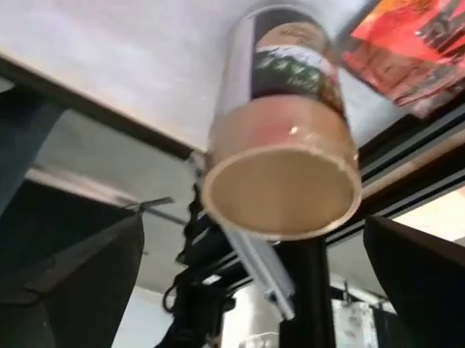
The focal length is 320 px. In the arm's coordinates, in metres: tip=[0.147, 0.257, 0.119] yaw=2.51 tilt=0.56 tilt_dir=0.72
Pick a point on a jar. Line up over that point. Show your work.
Jar: at (284, 130)
Spot straight below the gripper: (263, 179)
Gap right in the picture ≈ 0.004 m
Gap up in the picture ≈ 0.024 m
Picture right, in the arm's axes = (cos(yaw), sin(yaw)) = (cos(2.51), sin(2.51)) = (-0.807, 0.590)
Picture up, in the arm's axes = (-sin(yaw), cos(yaw)) = (-0.590, -0.807)
Move = gap right × picture right + gap up × picture up = 0.004 × (-0.807, 0.590) + 0.024 × (-0.590, -0.807) = (-0.017, -0.017) m
Goal = tip + move = (0.147, 0.257) + (-0.017, -0.017) = (0.130, 0.240) m
Distance to move = √((-0.017)² + (-0.017)²) = 0.024 m
Lined up before the move (within 0.02 m)? 0.024 ≥ 0.02, so no
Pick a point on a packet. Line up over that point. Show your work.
Packet: at (430, 41)
Spot straight below the gripper: (263, 179)
Gap right in the picture ≈ 0.085 m
Gap up in the picture ≈ 0.006 m
Picture right, in the arm's axes = (cos(yaw), sin(yaw)) = (cos(2.51), sin(2.51)) = (-0.807, 0.590)
Picture up, in the arm's axes = (-sin(yaw), cos(yaw)) = (-0.590, -0.807)
Move = gap right × picture right + gap up × picture up = 0.085 × (-0.807, 0.590) + 0.006 × (-0.590, -0.807) = (-0.072, 0.045) m
Goal = tip + move = (0.147, 0.257) + (-0.072, 0.045) = (0.075, 0.302) m
Distance to move = √((-0.072)² + 0.045²) = 0.085 m
Lined up before the move (within 0.02 m)? 0.085 ≥ 0.02, so no
